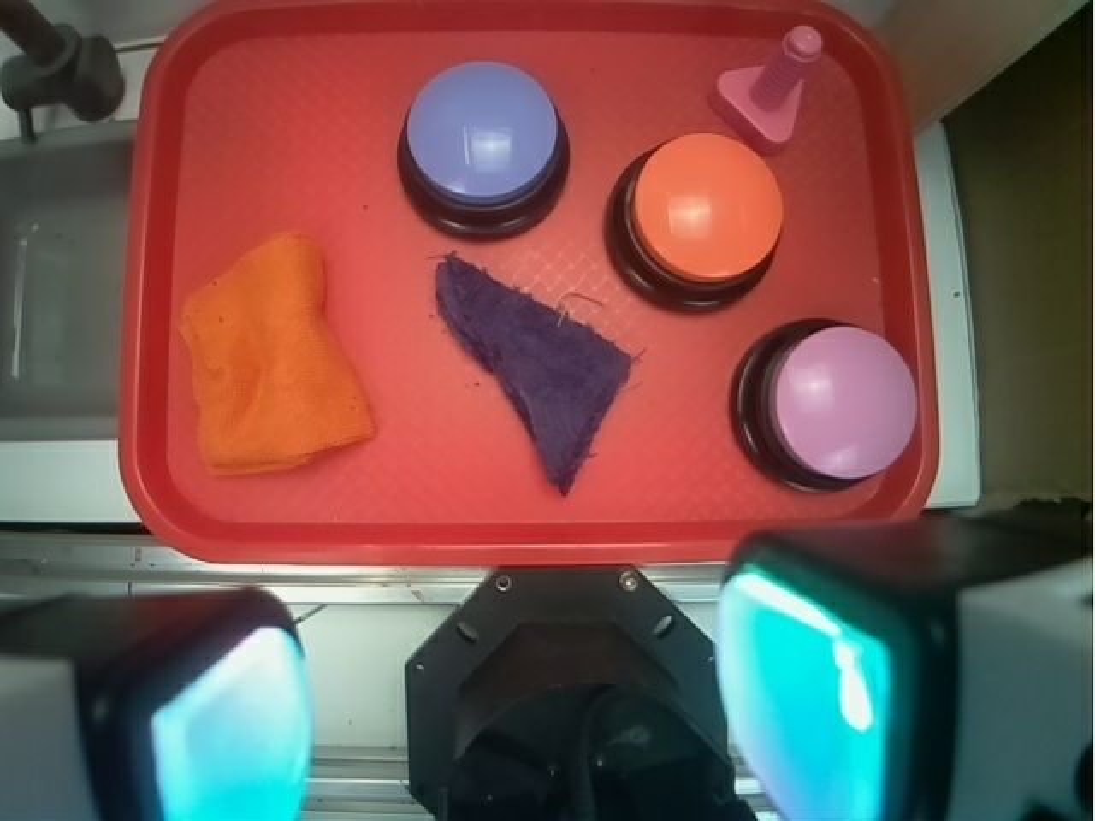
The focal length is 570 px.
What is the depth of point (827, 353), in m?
0.255
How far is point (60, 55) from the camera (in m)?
0.258
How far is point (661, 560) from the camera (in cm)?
26.7
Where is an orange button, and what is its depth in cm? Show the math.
Pixel: (709, 204)
Edges: (633, 207), (782, 207)
Span in pixels = 782 - 633 = 149 px
True span ~ 7.2 cm
Depth = focal length * true span / span in pixels = 570 * 7.2 / 149 = 27.5 cm
